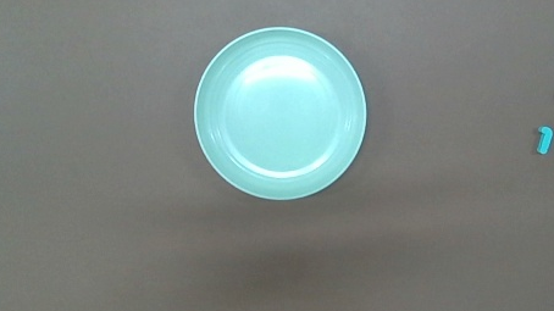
The green plate at [281, 114] measures twenty centimetres across.
The depth of the green plate at [281, 114] is fifty-six centimetres.
